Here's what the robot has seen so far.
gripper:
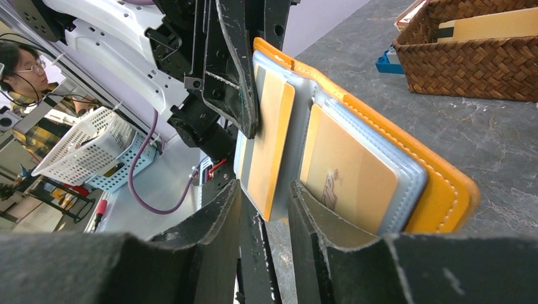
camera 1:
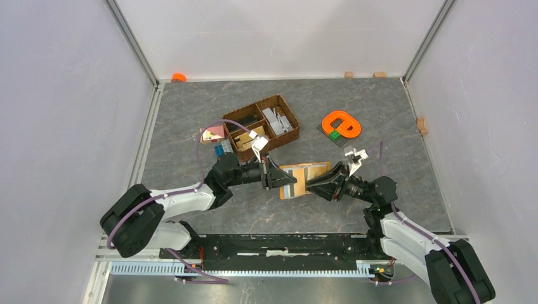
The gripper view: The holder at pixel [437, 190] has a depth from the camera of 3.2 inches.
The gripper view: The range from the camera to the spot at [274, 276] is 12.7 inches.
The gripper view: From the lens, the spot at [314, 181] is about 5.3 inches away.
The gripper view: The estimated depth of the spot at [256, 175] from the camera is 6.9 inches.
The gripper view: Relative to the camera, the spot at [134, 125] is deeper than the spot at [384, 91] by 15.7 inches.
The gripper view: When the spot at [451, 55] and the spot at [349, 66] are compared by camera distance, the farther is the spot at [349, 66].
